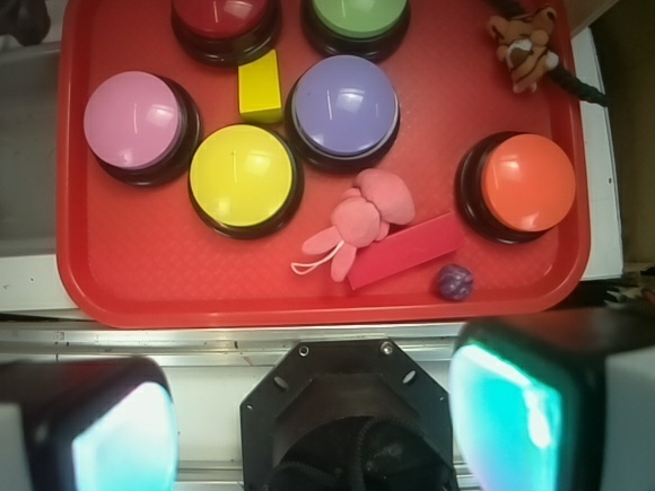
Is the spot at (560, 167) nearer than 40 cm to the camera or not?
yes
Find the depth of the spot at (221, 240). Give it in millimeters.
about 281 mm
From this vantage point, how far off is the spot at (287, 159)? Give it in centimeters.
about 25.4 cm
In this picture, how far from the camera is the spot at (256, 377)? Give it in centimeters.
about 27.8 cm
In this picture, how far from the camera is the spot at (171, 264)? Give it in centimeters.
about 27.8 cm
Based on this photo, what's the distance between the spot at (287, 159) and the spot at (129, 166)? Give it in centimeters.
about 10.8 cm
